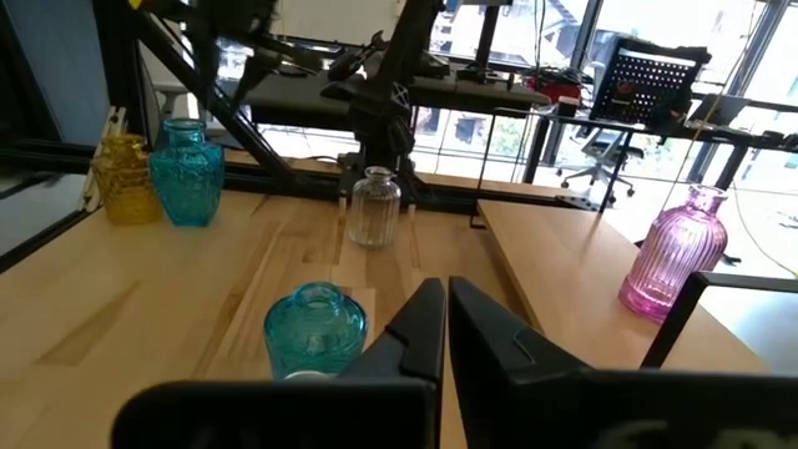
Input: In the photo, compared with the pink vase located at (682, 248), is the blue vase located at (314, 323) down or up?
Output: down
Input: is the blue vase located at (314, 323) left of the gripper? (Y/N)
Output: Y
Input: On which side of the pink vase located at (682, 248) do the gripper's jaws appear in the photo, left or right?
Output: left
